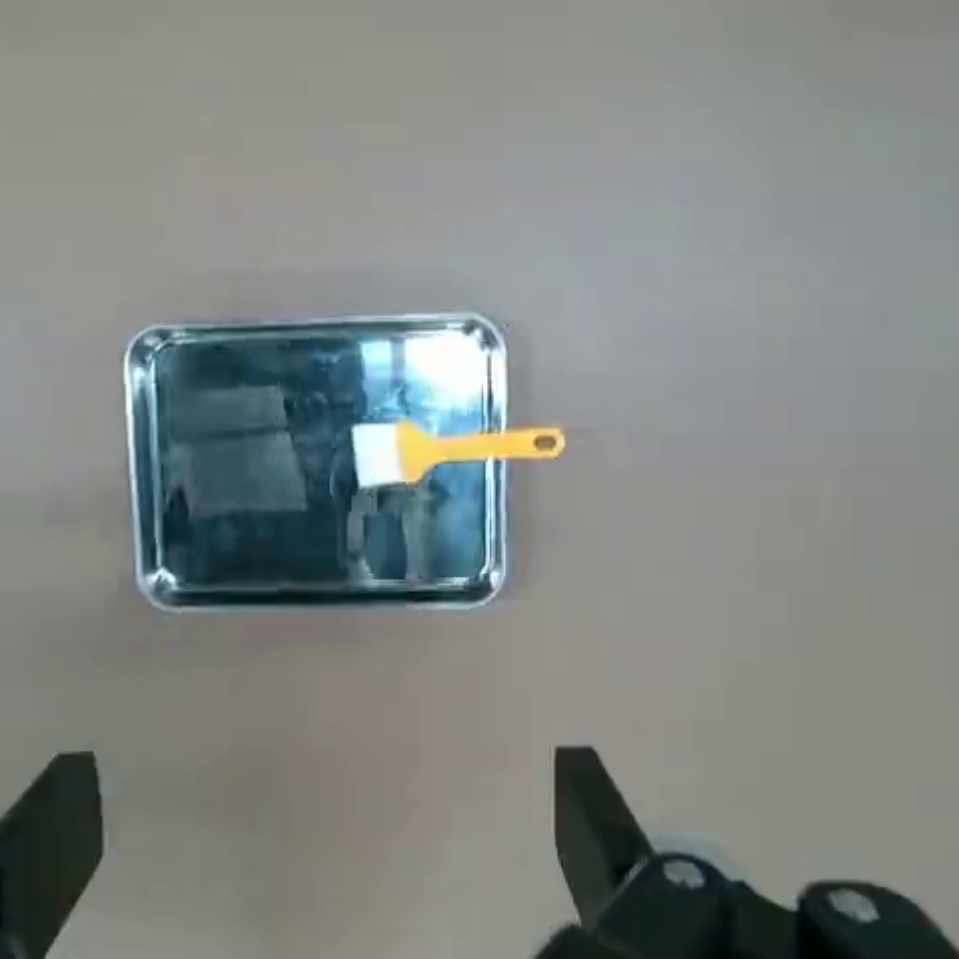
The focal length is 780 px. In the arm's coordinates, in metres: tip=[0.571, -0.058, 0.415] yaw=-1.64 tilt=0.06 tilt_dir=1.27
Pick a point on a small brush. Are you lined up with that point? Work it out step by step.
Small brush: pixel (394, 450)
Going straight down, the gripper lands at: (401, 500)
Offset right in the picture ≈ -0.006 m
Offset up in the picture ≈ 0.037 m
Picture right, in the arm's axes = (cos(yaw), sin(yaw)) = (cos(-1.64), sin(-1.64)) = (-0.069, -0.998)
Picture up, in the arm's axes = (-sin(yaw), cos(yaw)) = (0.998, -0.069)
Move = offset right × picture right + offset up × picture up = -0.006 × (-0.069, -0.998) + 0.037 × (0.998, -0.069) = (0.037, 0.003) m
New position = tip + move = (0.571, -0.058) + (0.037, 0.003) = (0.608, -0.055) m
Distance to move = √(0.037² + 0.003²) = 0.037 m
Lined up (within 0.02 m)? 0.037 ≥ 0.02, so no
